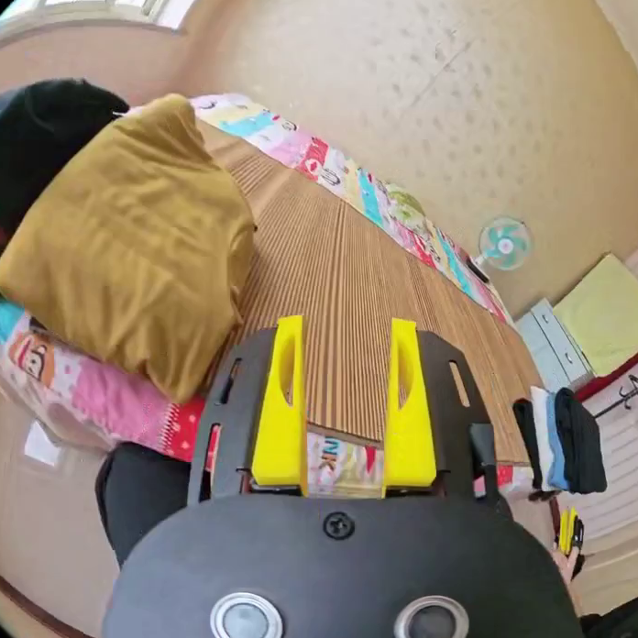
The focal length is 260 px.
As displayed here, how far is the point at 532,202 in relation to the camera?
173.4cm

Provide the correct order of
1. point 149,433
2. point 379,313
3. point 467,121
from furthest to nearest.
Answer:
point 467,121, point 379,313, point 149,433

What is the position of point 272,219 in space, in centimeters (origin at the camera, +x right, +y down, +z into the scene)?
(-13.7, -28.5, 71.2)

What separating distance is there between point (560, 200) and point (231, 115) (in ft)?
9.379

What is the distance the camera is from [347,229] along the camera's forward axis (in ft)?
3.160

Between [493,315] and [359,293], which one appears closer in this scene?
[359,293]

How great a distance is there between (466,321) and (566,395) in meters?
0.572

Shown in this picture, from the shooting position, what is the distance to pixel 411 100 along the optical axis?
1.444 m

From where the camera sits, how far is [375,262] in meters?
0.909

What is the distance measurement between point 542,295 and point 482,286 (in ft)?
4.894

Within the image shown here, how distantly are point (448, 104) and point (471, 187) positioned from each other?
73.0cm

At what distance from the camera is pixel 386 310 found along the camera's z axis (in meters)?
0.743

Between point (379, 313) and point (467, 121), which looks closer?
point (379, 313)

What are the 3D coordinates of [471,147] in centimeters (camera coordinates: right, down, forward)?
(118.8, -141.2, 157.9)

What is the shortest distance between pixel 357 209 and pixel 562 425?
1296 mm

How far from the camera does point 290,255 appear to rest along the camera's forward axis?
2.127 feet

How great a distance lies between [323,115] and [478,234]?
171.6 cm

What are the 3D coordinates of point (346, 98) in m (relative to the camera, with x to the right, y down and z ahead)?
(0.157, -1.648, 1.515)

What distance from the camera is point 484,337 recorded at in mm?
1110

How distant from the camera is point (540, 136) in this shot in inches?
52.33

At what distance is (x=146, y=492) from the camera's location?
0.252 m

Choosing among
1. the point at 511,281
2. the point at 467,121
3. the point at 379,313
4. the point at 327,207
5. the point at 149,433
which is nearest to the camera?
the point at 149,433
